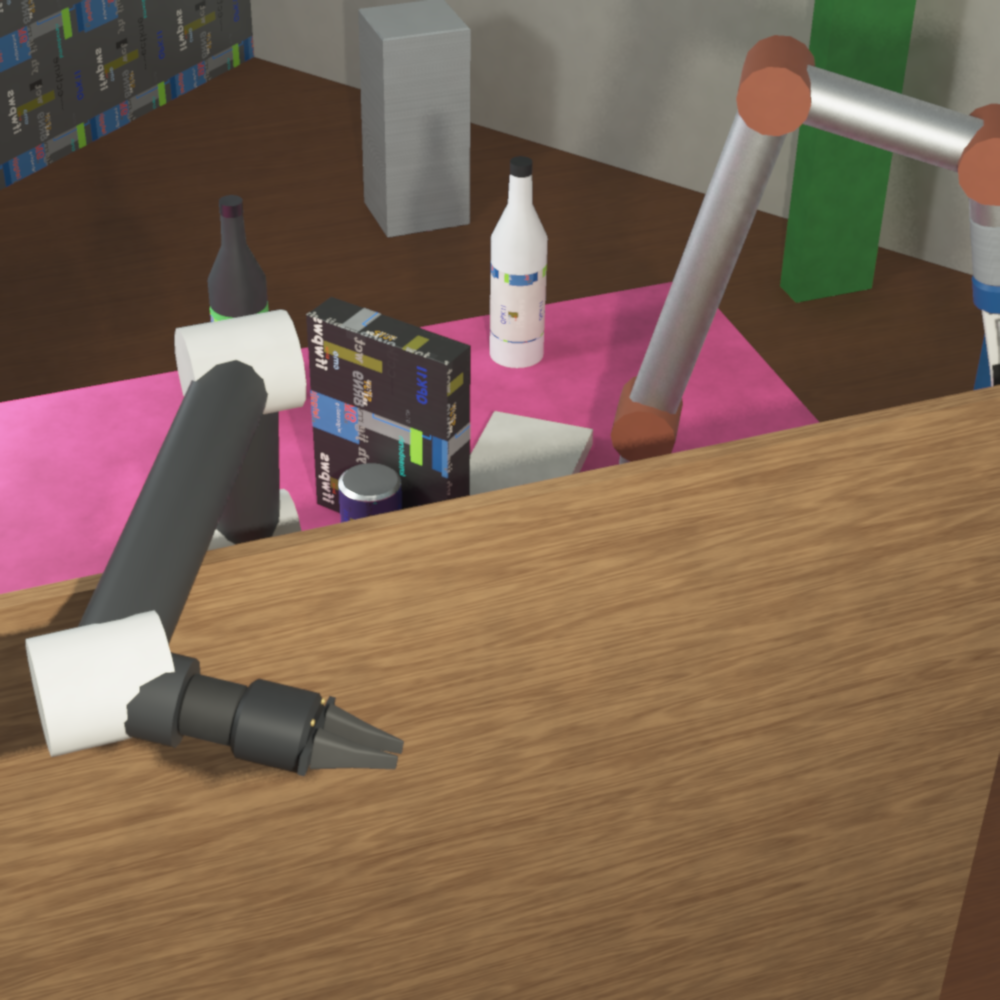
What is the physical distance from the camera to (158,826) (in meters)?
1.842

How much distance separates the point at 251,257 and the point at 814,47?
2.112 meters

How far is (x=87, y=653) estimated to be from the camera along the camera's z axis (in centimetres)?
147.7

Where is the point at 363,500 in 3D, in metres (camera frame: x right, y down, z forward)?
(-0.161, 0.001, 2.191)

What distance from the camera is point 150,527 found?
1.600m

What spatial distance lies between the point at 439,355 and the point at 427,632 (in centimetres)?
42.3

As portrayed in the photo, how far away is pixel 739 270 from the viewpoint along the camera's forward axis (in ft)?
15.052

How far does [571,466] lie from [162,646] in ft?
3.220

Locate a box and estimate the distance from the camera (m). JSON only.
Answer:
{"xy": [388, 403], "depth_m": 2.193}

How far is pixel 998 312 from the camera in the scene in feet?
6.626

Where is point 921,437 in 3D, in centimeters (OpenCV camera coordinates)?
(43.2, -6.4, 190.7)

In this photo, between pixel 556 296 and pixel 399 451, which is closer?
pixel 399 451

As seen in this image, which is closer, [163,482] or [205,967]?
[163,482]

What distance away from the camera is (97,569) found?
7.378ft

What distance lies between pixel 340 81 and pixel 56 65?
889 mm

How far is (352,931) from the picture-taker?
2.037 metres

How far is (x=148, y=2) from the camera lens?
16.722 feet
